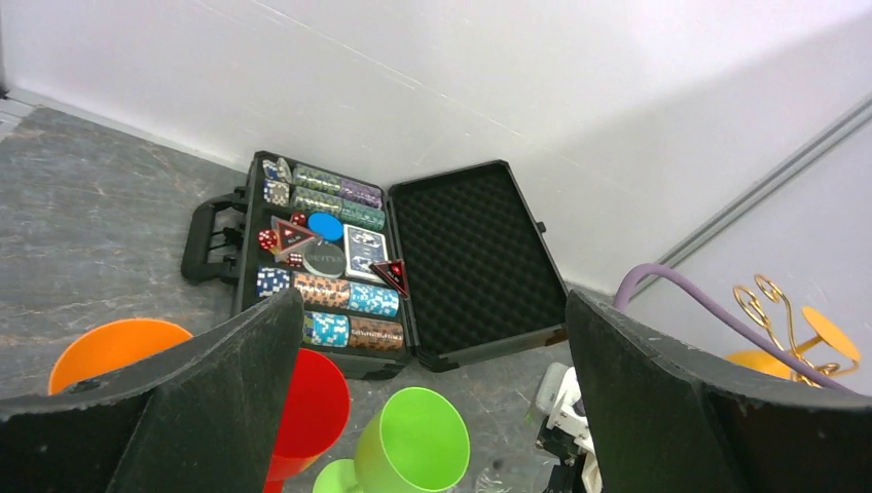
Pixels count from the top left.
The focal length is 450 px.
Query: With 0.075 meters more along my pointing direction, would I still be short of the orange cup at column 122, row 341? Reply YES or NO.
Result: NO
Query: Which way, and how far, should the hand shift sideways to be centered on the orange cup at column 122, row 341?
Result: left: 0.208 meters
